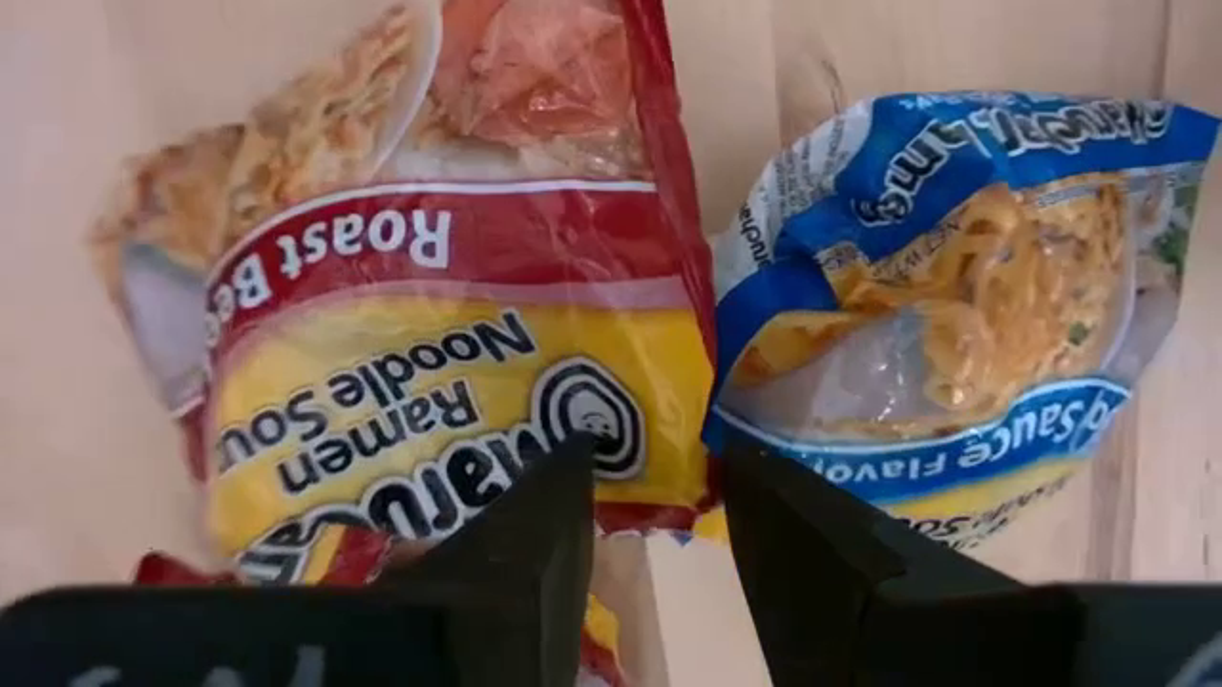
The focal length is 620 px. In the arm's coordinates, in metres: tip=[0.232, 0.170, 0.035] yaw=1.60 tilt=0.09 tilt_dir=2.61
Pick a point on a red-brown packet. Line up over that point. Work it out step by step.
Red-brown packet: at (631, 458)
Spot straight below the gripper: (666, 451)
Gap right in the image: about -0.008 m
Gap up in the image: about 0.004 m
Image right, in the arm's axes = (cos(yaw), sin(yaw)) = (cos(1.60), sin(1.60)) = (-0.029, 1.000)
Image up, in the arm's axes = (-sin(yaw), cos(yaw)) = (-1.000, -0.029)
Move = gap right * image right + gap up * image up = -0.008 * (-0.029, 1.000) + 0.004 * (-1.000, -0.029) = (-0.004, -0.008) m
Goal = tip + move = (0.232, 0.170) + (-0.004, -0.008) = (0.228, 0.162) m
Distance to move = sqrt((-0.004)^2 + (-0.008)^2) = 0.009 m
Already lined up (within 0.02 m)? 0.009 < 0.02, so yes
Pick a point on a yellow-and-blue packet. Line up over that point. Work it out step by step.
Yellow-and-blue packet: at (955, 287)
Spot straight below the gripper: (666, 451)
Gap right in the image: about 0.047 m
Gap up in the image: about 0.030 m
Image right, in the arm's axes = (cos(yaw), sin(yaw)) = (cos(1.60), sin(1.60)) = (-0.029, 1.000)
Image up, in the arm's axes = (-sin(yaw), cos(yaw)) = (-1.000, -0.029)
Move = gap right * image right + gap up * image up = 0.047 * (-0.029, 1.000) + 0.030 * (-1.000, -0.029) = (-0.031, 0.046) m
Goal = tip + move = (0.232, 0.170) + (-0.031, 0.046) = (0.201, 0.216) m
Distance to move = sqrt((-0.031)^2 + 0.046^2) = 0.055 m
Already lined up (within 0.02 m)? 0.055 >= 0.02, so no
